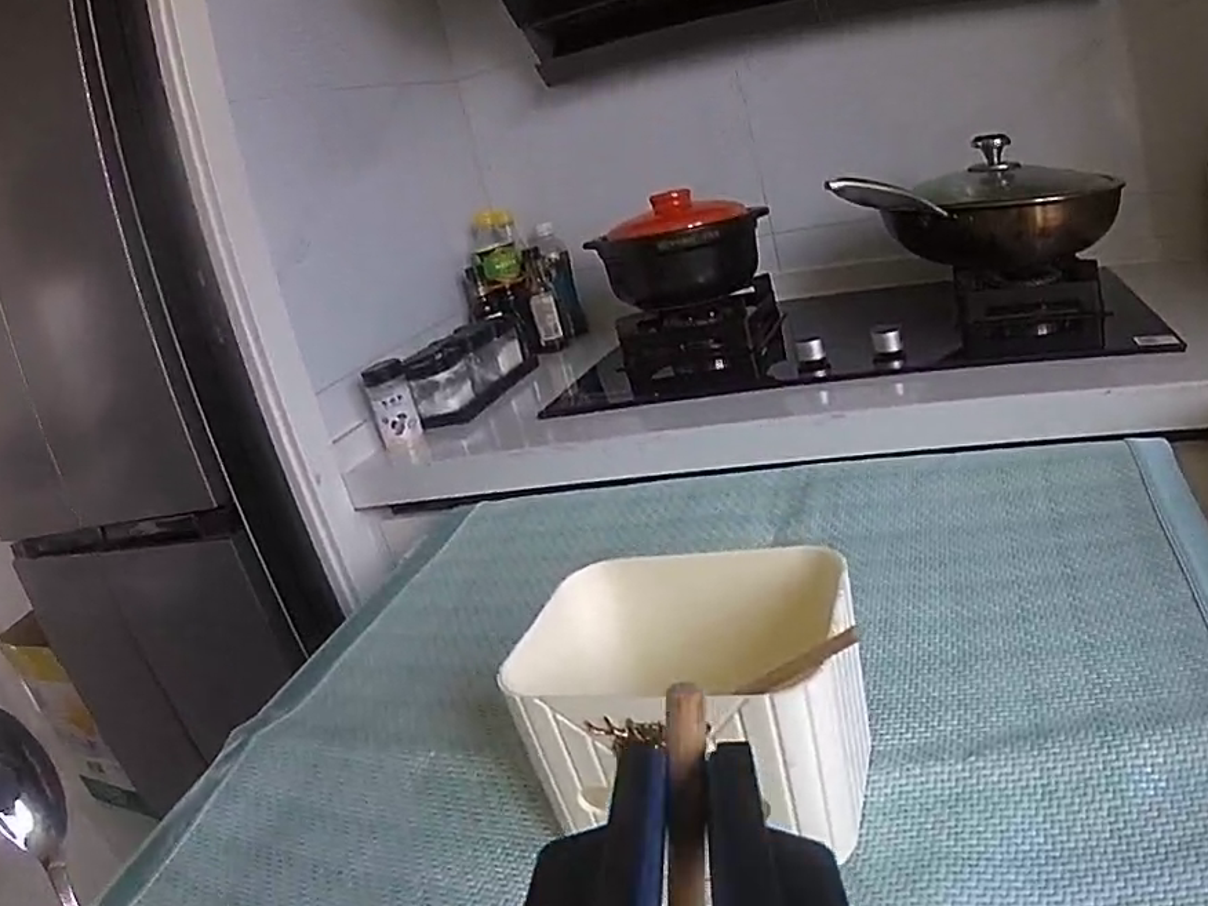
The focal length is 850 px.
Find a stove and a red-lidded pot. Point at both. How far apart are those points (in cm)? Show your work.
Stove: pixel (750, 341), depth ≈ 106.2 cm
Red-lidded pot: pixel (681, 254), depth ≈ 102.8 cm
Difference across the image ≈ 13.8 cm
Depth difference = 106.2 - 102.8 = 3.4 cm
Distance = √(difference across the image² + depth difference²) = √(13.8² + 3.4²) = 14.2 cm
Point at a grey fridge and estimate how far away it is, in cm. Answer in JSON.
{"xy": [54, 346], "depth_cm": 101.6}
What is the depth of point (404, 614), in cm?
77.5
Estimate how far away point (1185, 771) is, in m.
0.387
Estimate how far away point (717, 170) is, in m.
1.280
